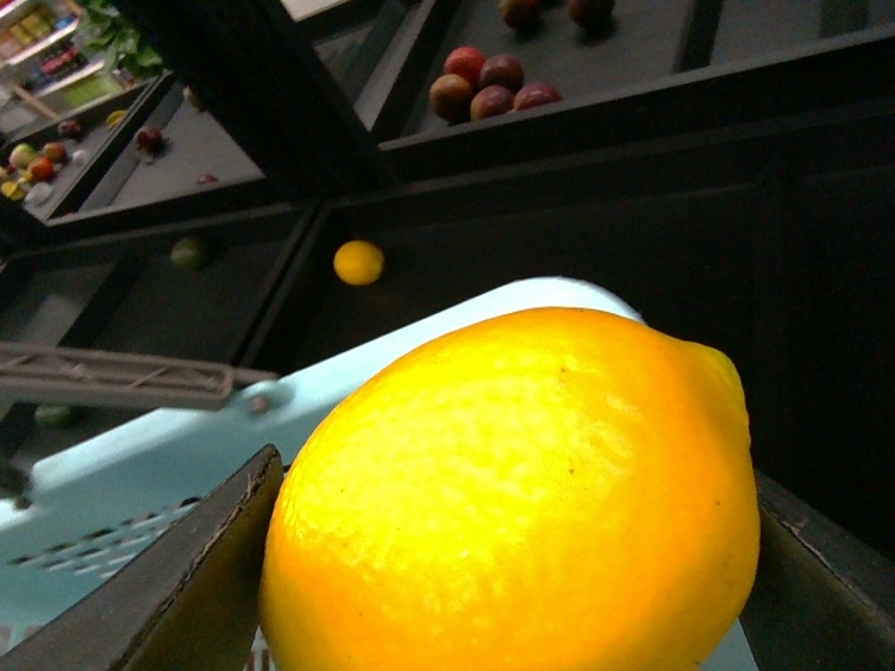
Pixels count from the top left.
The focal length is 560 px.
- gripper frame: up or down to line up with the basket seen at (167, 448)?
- down
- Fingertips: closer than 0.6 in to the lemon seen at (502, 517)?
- nope
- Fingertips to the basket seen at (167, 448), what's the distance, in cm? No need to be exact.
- 14 cm
